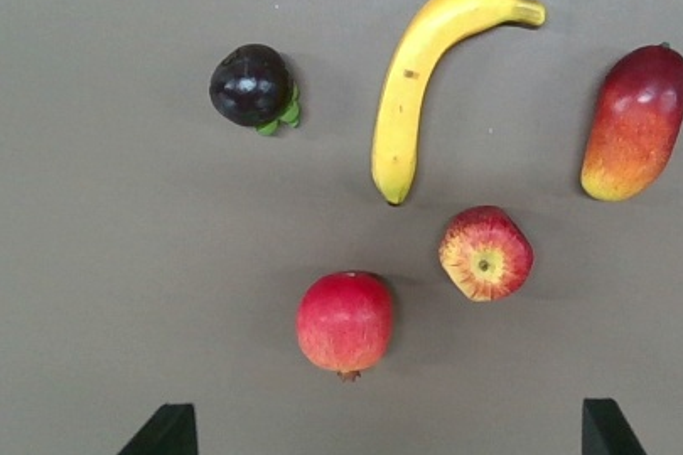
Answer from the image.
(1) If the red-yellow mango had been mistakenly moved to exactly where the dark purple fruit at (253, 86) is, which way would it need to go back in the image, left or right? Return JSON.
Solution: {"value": "right"}
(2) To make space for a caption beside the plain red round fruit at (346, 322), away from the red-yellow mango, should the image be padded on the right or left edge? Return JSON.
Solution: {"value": "left"}
